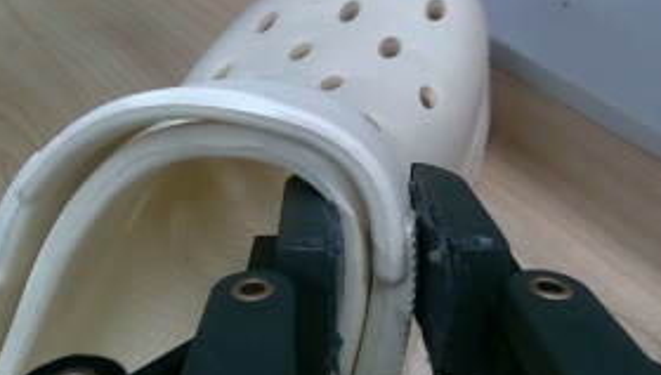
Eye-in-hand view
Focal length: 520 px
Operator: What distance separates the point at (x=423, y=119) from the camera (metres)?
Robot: 0.125 m
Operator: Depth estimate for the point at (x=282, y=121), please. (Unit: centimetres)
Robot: 8.7 cm
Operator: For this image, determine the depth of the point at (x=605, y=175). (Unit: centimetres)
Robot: 19.0 cm
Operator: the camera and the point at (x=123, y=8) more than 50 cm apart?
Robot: no
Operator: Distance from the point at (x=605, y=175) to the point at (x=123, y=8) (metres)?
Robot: 0.241 m
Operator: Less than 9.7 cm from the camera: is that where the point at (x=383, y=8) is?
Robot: no
